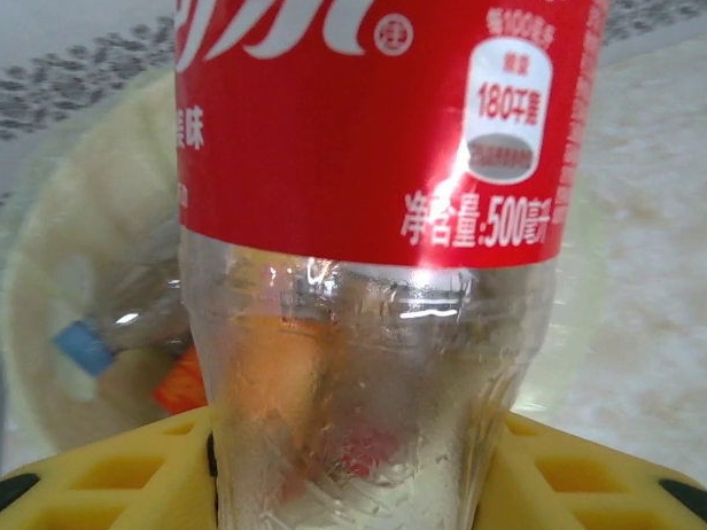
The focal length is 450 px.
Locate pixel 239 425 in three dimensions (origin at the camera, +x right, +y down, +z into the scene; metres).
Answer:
(-0.017, 0.024, 0.067)

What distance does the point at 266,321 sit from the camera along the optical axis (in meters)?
0.063

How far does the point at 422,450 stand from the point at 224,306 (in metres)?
0.035

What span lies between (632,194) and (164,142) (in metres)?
0.502

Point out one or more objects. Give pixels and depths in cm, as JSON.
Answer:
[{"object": "blue cap", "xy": [82, 348], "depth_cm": 23.7}]

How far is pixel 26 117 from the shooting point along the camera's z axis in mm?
435

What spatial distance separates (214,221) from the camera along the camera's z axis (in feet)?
0.210

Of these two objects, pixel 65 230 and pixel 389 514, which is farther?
pixel 65 230

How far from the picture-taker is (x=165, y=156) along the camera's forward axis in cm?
30.4

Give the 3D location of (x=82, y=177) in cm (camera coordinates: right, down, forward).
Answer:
(-15.9, -5.1, 25.9)

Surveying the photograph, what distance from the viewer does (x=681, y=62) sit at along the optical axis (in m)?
0.594

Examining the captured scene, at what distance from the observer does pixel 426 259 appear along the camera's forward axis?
0.061 metres

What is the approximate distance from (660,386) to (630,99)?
365 millimetres

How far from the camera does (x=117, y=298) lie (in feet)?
0.857

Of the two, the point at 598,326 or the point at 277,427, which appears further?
the point at 598,326

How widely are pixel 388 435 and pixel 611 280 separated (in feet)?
1.640

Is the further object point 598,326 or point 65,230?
point 598,326

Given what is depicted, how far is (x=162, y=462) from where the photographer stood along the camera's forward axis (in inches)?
2.67
